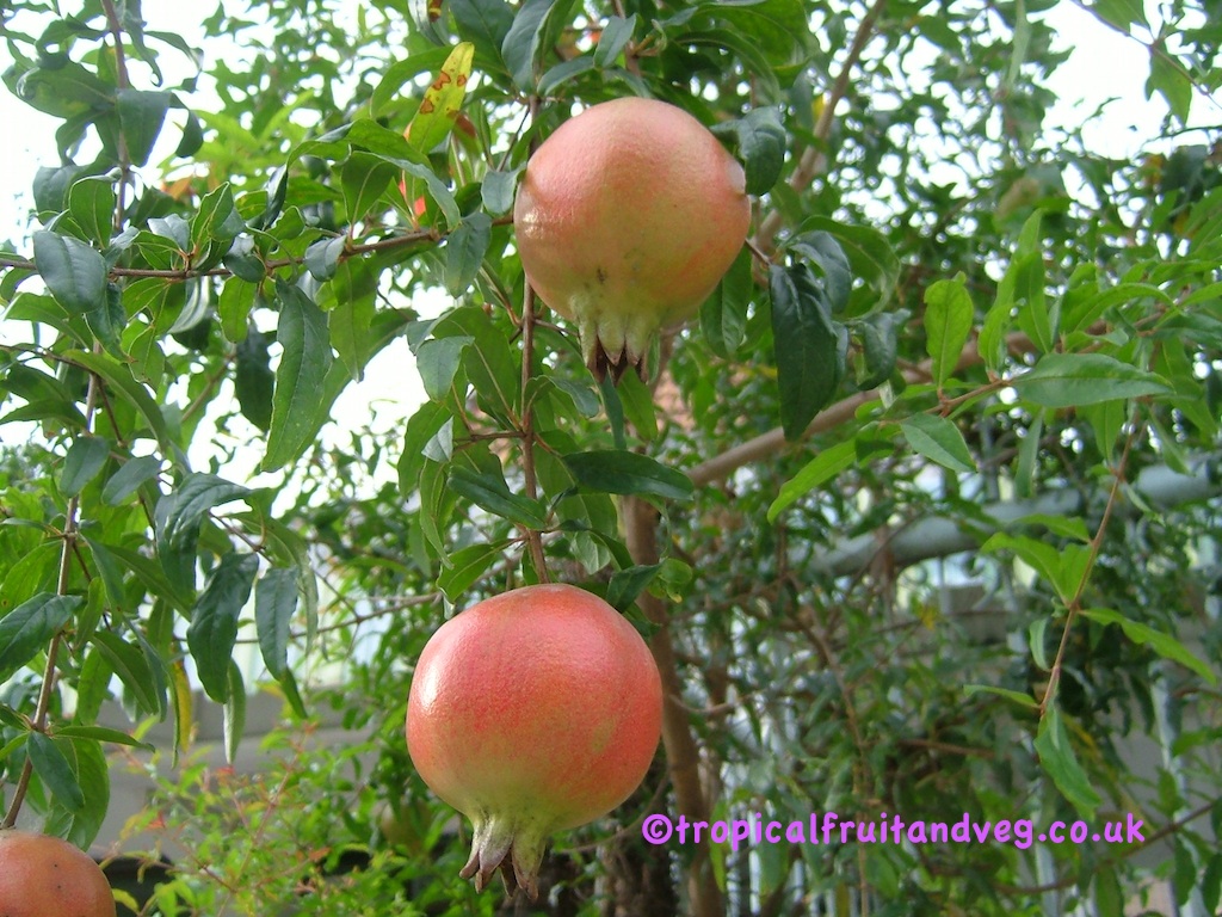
what depth is the pomegranate fruit near (531, 721) at
Report lengths in cm. 47.3 cm
what depth is the green leaf near (297, 377) at
Report lengths in cm. 54.6 cm
what depth is the spot at (584, 157) at
Report lengths in cm. 50.1 cm
what depth is the spot at (71, 282) at
Report lengths in cm. 51.4 cm
what depth is the spot at (276, 602) at
Report lengths in cm. 60.6 cm
what depth is the spot at (136, 43) at
Report lengths in cm. 71.5 cm
